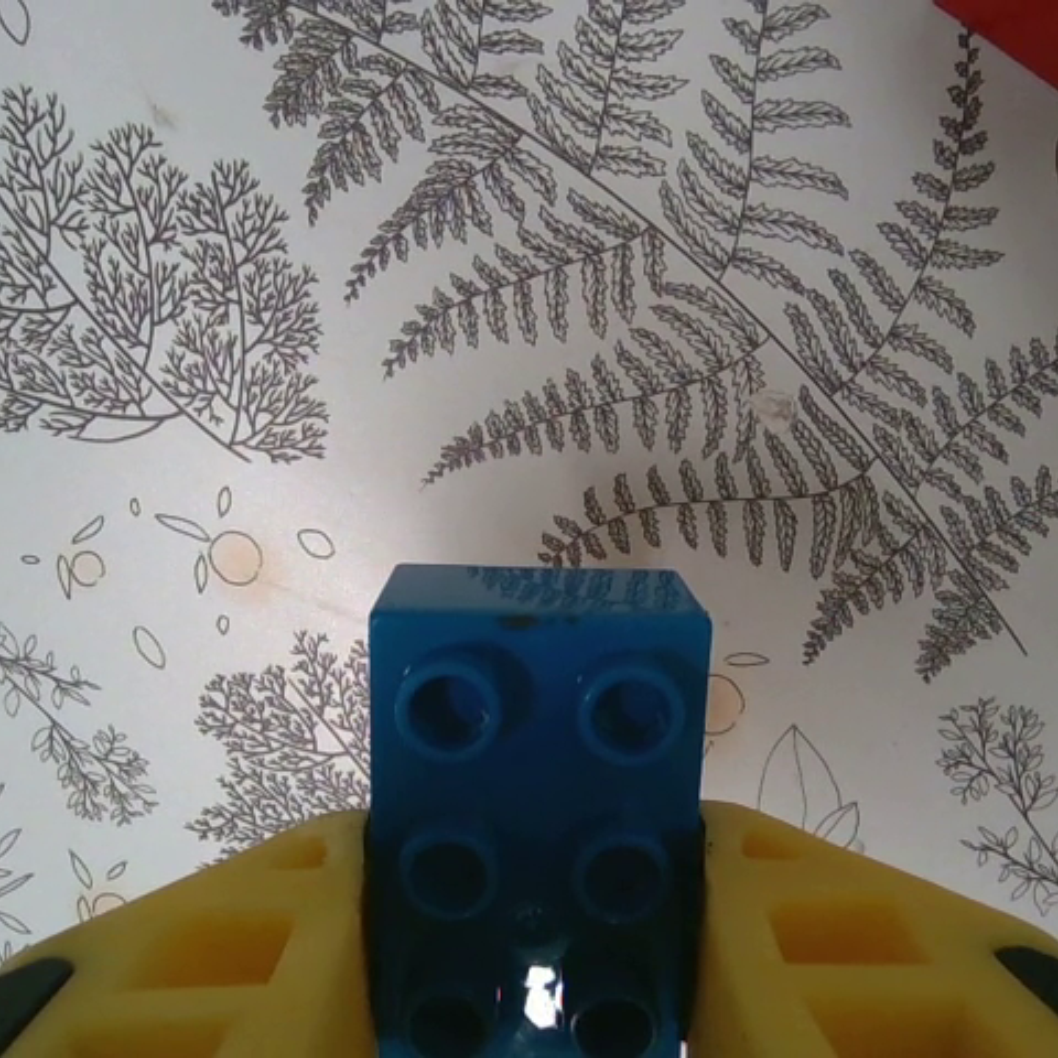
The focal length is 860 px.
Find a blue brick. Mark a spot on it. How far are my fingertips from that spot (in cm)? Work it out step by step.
Where the fingertips would meet: pixel (528, 856), depth: about 9.3 cm
Blue brick: pixel (538, 695), depth: about 8.1 cm
Forward = object depth - fingertip depth = 8.1 - 9.3 = -1.2 cm
Right of the fingertips: about 0.1 cm
Down from the fingertips: about -2.0 cm
Straight-line distance = sqrt(forward^2 + right^2 + down^2) = sqrt((-1.2)^2 + 0.1^2 + (-2.0)^2) = 2.3 cm
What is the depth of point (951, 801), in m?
0.14
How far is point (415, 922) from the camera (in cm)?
8.4
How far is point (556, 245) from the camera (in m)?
0.13
